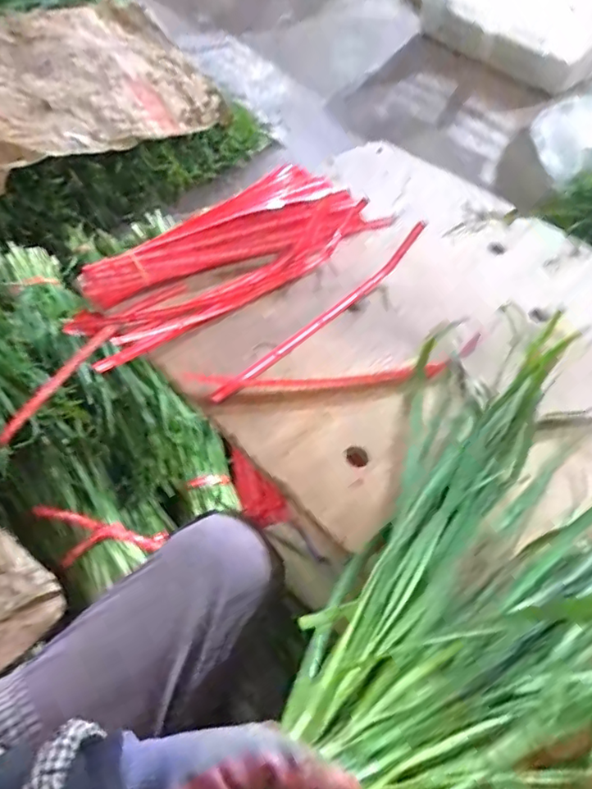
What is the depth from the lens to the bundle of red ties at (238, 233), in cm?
61.5
